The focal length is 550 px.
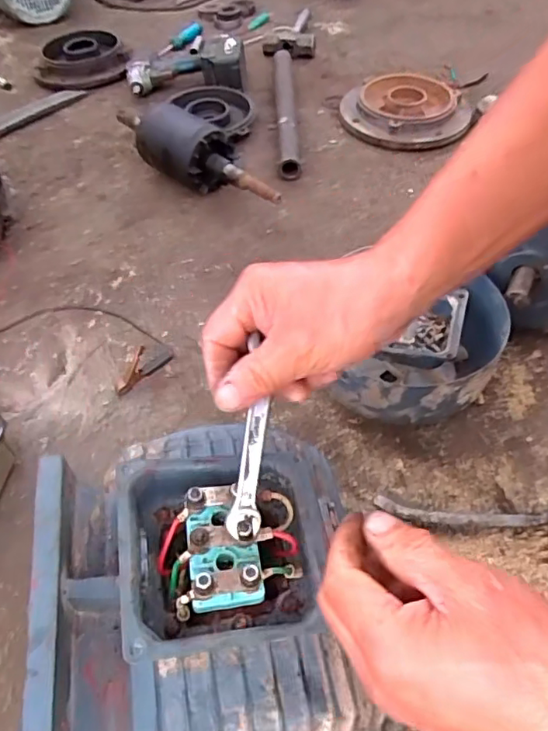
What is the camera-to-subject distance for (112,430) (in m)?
0.652

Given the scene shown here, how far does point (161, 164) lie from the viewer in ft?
3.059

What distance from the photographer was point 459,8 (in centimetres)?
127.1

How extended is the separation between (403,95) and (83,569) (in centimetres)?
99.9

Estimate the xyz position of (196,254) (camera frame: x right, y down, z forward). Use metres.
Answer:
(-0.120, -0.172, 0.859)

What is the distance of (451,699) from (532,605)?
0.155ft

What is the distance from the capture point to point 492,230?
0.307 m

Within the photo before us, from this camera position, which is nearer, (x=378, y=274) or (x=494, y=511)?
(x=378, y=274)

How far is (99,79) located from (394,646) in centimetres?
129.8

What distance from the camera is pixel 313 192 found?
36.75 inches

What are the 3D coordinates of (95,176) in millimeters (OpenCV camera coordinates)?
(-318, -337, 985)

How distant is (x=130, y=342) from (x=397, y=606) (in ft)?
1.898

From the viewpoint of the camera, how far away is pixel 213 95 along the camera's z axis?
1.099 metres

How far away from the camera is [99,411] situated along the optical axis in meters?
0.668

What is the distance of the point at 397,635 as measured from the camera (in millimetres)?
214

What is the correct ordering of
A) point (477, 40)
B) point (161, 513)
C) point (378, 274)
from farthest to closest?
point (477, 40), point (161, 513), point (378, 274)

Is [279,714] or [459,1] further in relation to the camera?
[459,1]

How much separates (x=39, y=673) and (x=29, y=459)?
1.205 ft

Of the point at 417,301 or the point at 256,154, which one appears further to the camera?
the point at 256,154

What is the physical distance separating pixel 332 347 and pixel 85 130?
1.033m

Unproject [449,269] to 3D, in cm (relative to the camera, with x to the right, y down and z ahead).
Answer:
(9.6, -5.3, 30.4)

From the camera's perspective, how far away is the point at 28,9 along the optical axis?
1.397 m

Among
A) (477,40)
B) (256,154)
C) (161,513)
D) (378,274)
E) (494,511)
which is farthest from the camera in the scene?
(477,40)
